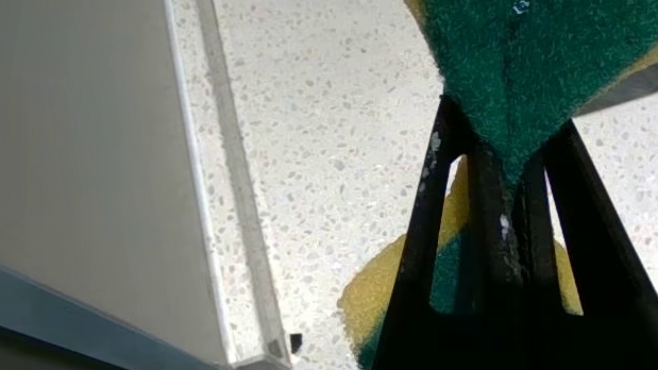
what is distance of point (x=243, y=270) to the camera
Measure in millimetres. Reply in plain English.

The range from the camera to point (x=243, y=270) is 295 millimetres.

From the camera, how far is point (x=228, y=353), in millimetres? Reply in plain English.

In this image, the depth of point (x=228, y=353) is roughly 275 millimetres.

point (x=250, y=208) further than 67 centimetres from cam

no

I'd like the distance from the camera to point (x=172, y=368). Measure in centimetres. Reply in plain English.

Looking through the camera, point (x=172, y=368) is about 23.7 centimetres away.

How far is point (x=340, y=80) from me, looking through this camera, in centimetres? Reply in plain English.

The range from the camera to point (x=340, y=80) is 34.5 centimetres.

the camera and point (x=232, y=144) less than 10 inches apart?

no

